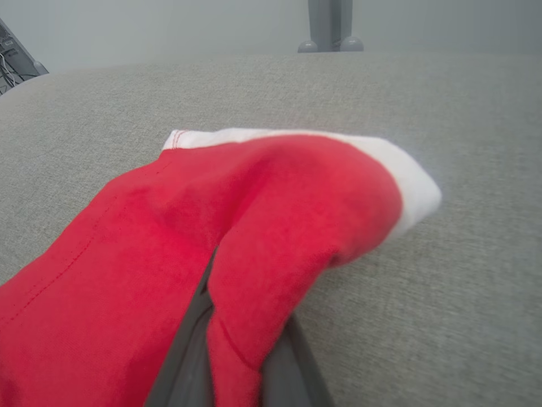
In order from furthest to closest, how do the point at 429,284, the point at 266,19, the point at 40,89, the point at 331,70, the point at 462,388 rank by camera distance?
1. the point at 266,19
2. the point at 40,89
3. the point at 331,70
4. the point at 429,284
5. the point at 462,388

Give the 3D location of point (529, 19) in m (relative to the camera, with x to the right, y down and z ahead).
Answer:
(0.354, -0.252, 0.422)

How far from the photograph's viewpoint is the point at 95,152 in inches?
9.70

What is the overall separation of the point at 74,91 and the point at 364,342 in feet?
1.51

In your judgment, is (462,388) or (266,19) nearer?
(462,388)

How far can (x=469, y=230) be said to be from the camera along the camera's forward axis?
137 millimetres

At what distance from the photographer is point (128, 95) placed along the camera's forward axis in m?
0.32

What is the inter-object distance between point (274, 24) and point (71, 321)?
0.59 metres

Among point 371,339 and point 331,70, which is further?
point 331,70

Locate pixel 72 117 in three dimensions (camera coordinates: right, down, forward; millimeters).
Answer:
(-237, -104, 311)

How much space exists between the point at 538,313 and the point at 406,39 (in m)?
0.51

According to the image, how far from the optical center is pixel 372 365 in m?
0.11

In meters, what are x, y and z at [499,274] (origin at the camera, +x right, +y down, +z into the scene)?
(0.094, 0.030, 0.123)

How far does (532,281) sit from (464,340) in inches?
1.52

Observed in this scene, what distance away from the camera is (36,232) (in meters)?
0.19

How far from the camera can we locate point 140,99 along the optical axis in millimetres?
300

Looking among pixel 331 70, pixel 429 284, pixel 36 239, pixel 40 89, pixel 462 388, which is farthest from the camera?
pixel 40 89

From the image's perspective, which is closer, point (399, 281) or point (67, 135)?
point (399, 281)

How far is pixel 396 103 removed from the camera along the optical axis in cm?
20.9

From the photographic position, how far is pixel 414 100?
0.21 m

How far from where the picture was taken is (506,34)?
1.468ft

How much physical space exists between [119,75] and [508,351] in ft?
1.50

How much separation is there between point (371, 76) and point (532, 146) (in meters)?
0.12
